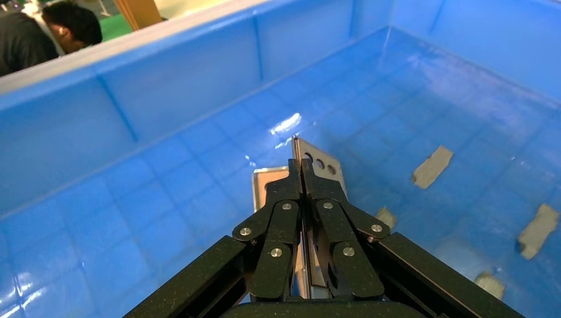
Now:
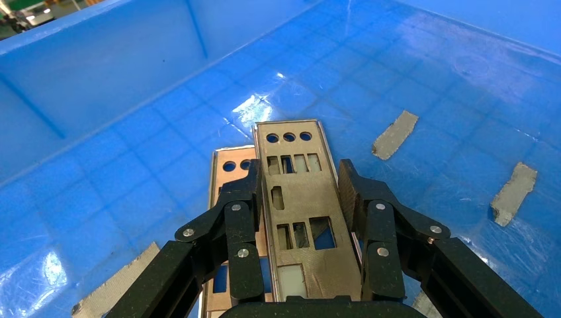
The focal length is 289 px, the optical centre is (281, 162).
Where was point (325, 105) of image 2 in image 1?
[369, 134]
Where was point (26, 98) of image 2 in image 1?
[116, 104]
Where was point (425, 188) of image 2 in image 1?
[459, 218]
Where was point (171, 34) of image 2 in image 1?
[237, 57]
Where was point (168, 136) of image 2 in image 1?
[227, 148]
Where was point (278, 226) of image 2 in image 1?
hidden
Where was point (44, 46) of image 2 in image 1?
[140, 62]
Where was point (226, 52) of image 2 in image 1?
[278, 75]
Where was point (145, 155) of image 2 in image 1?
[207, 163]
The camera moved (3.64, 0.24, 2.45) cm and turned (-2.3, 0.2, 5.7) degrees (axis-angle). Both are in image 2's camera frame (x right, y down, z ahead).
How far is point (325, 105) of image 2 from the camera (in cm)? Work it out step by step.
In image 1: (369, 134)
Lens distortion: small
Without the rotation = (369, 134) rotated by (2.3, -0.2, -5.7) degrees = (365, 114)
Disparity in x = 365 - 325 = 40 px
Pixels from centre = 365 - 281 = 84 px
Depth = (focal length * move right - pixels from centre * move ahead) / disparity = (289 * 3.64 - 84 * 2.45) / 40 = (1051.96 - 205.8) / 40 = 846.16 / 40 = 21.2 cm
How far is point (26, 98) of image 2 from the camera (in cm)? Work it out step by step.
In image 1: (116, 104)
Lens distortion: small
Without the rotation = (116, 104) rotated by (2.3, -0.2, -5.7) degrees = (108, 109)
Disparity in x = 108 - 26 = 82 px
Pixels from centre = 108 - 281 = -173 px
Depth = (focal length * move right - pixels from centre * move ahead) / disparity = (289 * 3.64 - (-173) * 2.45) / 82 = (1051.96 - (-423.85)) / 82 = 1475.81 / 82 = 18.0 cm
